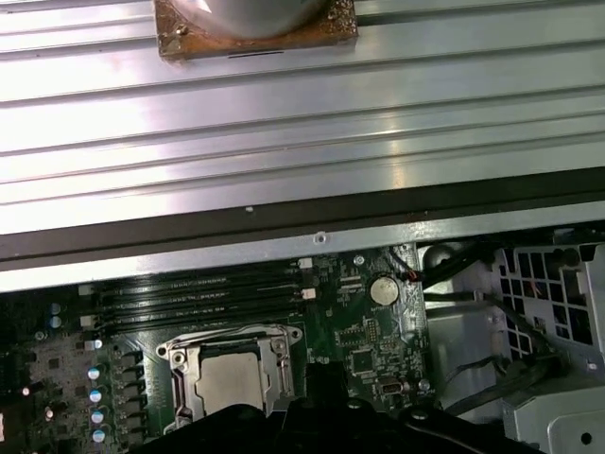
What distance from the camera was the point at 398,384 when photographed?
0.263 meters

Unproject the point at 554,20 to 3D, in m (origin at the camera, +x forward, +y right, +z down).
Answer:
(0.314, 0.214, -0.179)

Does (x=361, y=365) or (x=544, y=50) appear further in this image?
(x=544, y=50)

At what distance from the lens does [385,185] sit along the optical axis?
300 millimetres

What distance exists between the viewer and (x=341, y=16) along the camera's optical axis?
29.8cm

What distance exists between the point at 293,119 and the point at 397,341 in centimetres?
18.8

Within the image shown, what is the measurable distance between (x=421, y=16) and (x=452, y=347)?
27.1cm

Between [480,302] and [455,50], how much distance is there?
0.207m

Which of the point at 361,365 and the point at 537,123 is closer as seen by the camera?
the point at 361,365

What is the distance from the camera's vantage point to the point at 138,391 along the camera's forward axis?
0.255 meters

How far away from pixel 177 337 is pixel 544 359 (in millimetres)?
233

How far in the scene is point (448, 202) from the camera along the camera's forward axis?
125mm

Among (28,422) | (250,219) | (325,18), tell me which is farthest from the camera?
(325,18)

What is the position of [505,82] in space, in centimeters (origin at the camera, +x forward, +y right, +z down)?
(30.9, 17.0, -12.5)

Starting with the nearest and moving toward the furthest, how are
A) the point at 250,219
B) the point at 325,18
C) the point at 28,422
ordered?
the point at 250,219 < the point at 28,422 < the point at 325,18

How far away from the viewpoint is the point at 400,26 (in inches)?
12.19

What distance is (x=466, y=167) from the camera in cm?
30.4

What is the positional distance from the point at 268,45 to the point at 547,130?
240 mm

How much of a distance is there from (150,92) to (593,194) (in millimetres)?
294

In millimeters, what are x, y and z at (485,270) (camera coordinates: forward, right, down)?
(295, 146, 30)

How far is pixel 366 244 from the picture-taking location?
0.124 metres

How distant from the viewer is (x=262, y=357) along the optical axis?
0.848 ft

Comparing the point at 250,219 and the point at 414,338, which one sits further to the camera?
the point at 414,338
